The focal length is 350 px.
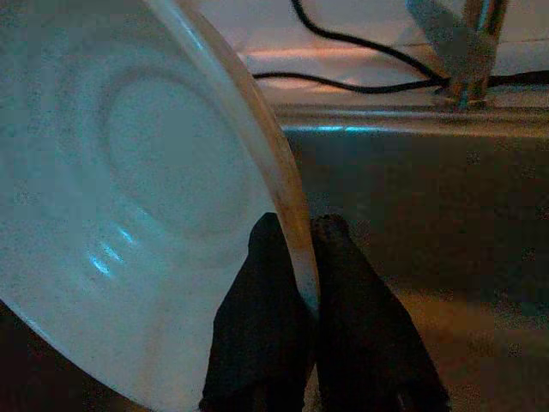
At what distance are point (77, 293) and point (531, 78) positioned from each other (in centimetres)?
35.5

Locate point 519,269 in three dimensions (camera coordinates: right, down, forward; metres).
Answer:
(0.188, 0.054, 0.261)

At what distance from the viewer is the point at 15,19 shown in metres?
0.109

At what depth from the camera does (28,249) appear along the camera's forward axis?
0.517ft

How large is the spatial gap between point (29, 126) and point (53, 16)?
5.3 centimetres

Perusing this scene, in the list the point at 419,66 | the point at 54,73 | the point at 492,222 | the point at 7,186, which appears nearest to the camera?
the point at 54,73

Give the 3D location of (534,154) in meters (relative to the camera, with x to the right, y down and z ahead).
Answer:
(0.170, -0.028, 0.222)

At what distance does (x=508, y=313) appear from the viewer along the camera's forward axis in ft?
0.919

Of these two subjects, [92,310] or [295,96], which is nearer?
[92,310]

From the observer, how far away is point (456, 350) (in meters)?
0.286

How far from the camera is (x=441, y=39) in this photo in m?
0.226

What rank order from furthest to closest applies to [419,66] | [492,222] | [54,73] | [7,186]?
[419,66] > [492,222] > [7,186] > [54,73]

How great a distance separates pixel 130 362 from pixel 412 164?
21.7cm

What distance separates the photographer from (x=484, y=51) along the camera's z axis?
21.6 centimetres

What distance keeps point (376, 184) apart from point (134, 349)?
7.78 inches

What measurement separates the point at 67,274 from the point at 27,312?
22mm

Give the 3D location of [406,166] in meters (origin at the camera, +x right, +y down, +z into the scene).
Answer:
(0.097, -0.024, 0.253)

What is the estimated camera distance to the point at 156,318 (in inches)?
6.20

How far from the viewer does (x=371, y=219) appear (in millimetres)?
278

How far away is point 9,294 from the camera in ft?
0.503

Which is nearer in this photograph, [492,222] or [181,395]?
[181,395]

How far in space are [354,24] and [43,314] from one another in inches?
12.36

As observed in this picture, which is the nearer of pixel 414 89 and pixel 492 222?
pixel 492 222
